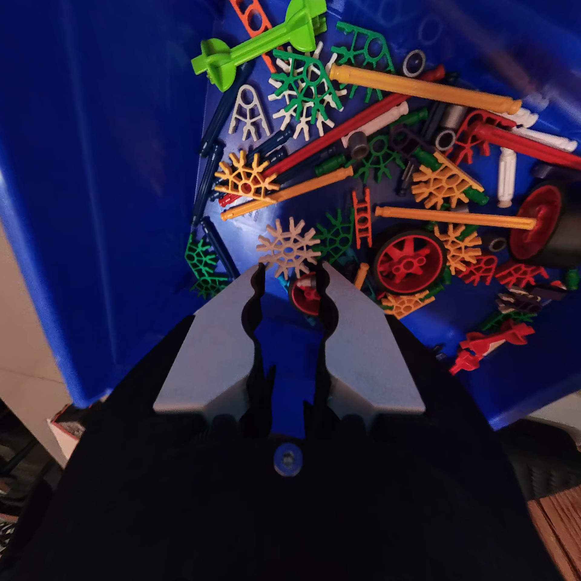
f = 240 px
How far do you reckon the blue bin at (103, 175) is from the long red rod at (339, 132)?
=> about 4.2 in
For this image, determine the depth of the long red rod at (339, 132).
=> about 4.9 in
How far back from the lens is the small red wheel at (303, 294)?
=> about 7.0 in
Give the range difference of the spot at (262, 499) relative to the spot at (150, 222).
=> about -3.2 in
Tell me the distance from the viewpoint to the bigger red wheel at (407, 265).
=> about 6.1 in
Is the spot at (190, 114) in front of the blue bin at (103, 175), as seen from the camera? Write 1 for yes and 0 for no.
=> 0
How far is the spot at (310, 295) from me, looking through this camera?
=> about 6.7 in
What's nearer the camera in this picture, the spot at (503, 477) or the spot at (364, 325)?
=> the spot at (503, 477)
